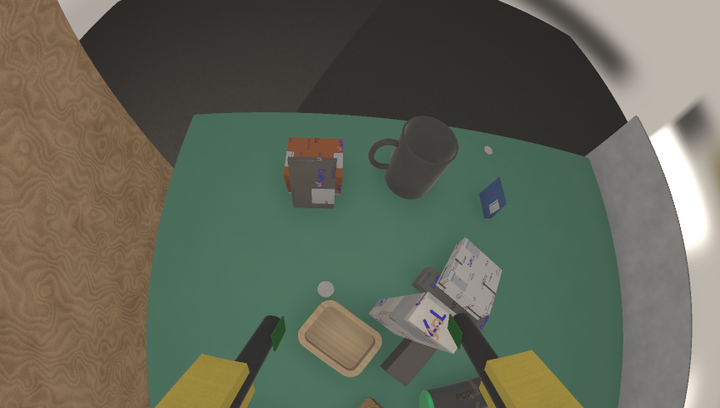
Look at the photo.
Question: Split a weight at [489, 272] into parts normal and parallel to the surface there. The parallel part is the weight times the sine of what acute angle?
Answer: 22°

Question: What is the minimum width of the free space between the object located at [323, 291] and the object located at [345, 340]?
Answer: 0.5 cm

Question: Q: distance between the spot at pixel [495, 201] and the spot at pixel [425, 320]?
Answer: 29.6 cm

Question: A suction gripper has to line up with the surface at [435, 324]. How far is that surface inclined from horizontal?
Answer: 0°

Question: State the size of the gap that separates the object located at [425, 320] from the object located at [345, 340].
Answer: 1.3 cm

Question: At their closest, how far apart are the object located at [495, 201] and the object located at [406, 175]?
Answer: 9.9 cm

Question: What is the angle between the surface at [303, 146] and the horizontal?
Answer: 0°

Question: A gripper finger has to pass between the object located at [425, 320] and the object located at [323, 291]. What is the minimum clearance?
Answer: 5.8 cm

